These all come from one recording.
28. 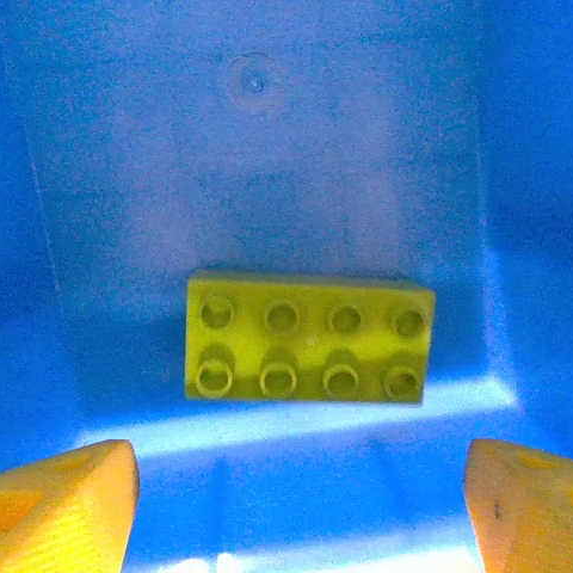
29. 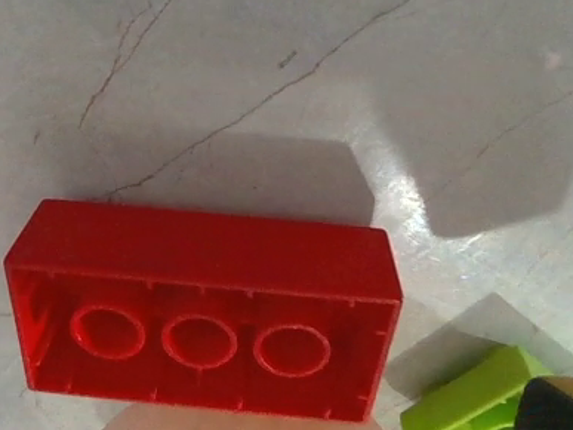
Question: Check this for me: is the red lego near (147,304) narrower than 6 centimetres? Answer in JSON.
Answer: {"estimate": true}

